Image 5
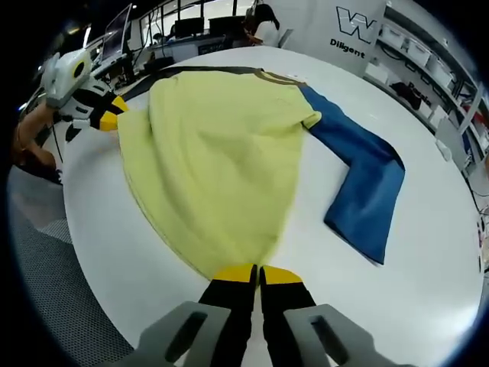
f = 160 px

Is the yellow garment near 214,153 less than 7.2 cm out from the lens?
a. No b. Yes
a
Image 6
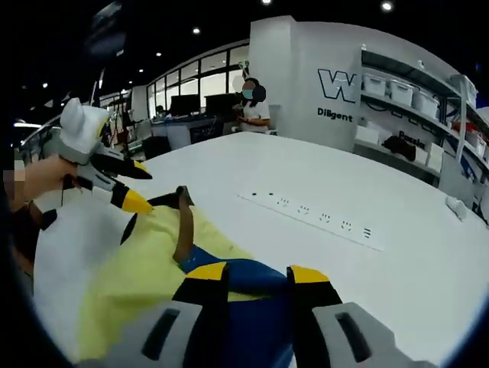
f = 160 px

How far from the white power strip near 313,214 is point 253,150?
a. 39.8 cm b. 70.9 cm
a
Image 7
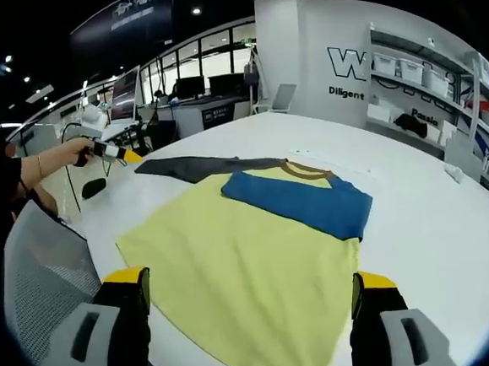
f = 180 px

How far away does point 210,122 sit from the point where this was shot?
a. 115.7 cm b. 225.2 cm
b
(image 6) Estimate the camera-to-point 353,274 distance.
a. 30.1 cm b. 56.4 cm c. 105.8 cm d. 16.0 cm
d
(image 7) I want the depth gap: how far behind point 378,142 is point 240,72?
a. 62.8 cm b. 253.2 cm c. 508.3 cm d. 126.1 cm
b
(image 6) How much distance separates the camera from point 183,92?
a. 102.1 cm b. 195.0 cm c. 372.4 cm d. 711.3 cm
c
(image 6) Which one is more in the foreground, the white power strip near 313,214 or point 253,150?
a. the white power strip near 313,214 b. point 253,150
a
